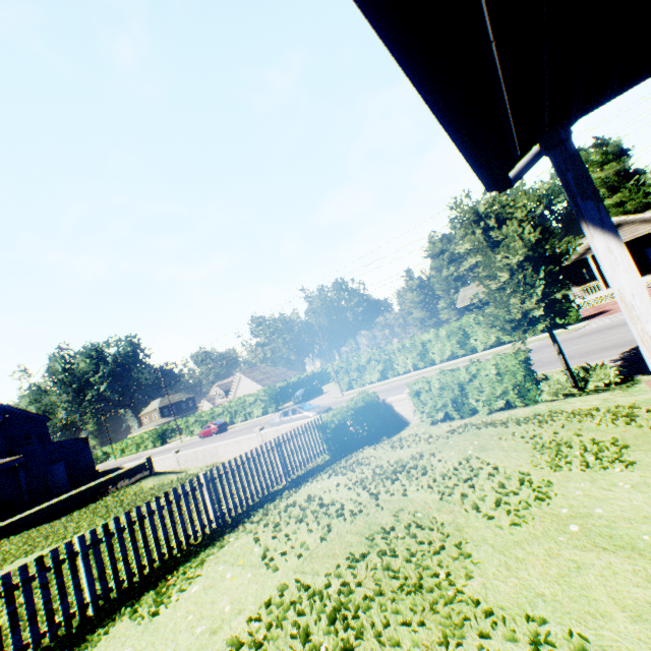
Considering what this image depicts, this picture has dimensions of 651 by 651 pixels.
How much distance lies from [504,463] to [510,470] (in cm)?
32

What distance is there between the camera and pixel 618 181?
2404 inches

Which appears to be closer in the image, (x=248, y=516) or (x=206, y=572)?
(x=206, y=572)

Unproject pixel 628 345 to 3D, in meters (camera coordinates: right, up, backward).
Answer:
(12.51, -0.82, -13.46)

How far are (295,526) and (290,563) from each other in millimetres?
1155

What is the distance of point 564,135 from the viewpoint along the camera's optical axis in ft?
9.76

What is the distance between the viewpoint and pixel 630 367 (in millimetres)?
10742

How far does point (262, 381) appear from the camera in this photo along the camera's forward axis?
5725cm

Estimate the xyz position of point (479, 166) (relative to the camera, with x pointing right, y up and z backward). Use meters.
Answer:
(1.47, 1.52, -3.12)

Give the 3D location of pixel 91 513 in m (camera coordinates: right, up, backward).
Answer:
(-11.58, -9.27, -16.08)

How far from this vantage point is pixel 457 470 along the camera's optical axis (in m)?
5.72

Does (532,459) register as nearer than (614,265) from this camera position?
No

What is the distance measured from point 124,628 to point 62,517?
1820cm

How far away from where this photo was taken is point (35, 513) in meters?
17.4

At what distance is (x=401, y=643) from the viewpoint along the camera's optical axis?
10.4ft

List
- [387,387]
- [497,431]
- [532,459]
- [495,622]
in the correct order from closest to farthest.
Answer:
[495,622], [532,459], [497,431], [387,387]

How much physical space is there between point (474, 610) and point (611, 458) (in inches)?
141

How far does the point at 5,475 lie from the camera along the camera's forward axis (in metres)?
23.9

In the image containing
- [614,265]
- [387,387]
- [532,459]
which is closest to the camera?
[614,265]

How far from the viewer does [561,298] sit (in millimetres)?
9094

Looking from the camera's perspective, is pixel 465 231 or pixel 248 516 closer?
pixel 248 516

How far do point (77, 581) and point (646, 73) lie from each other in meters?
9.47

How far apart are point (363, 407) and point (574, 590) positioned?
33.9ft
